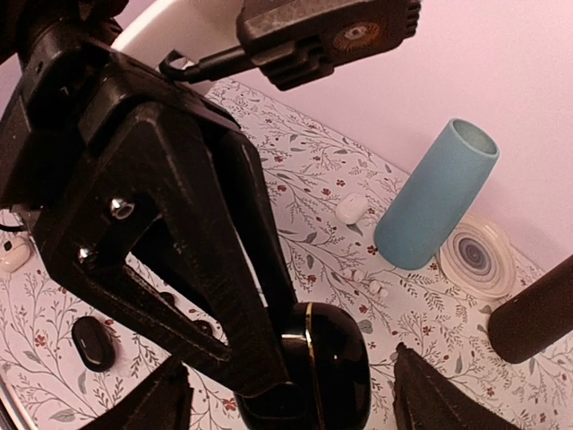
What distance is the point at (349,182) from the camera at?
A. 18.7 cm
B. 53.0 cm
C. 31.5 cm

B

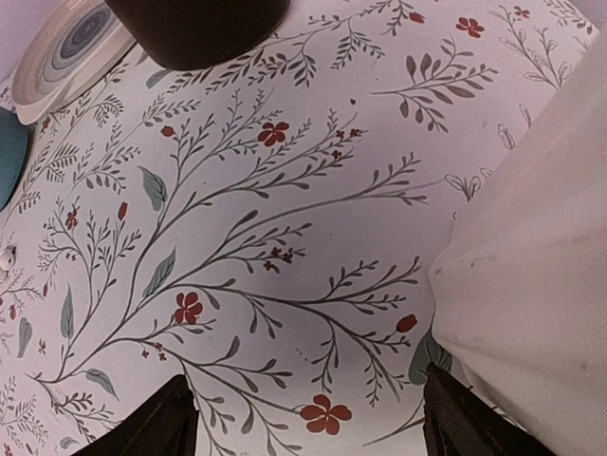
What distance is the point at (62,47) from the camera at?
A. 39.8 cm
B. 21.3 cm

B

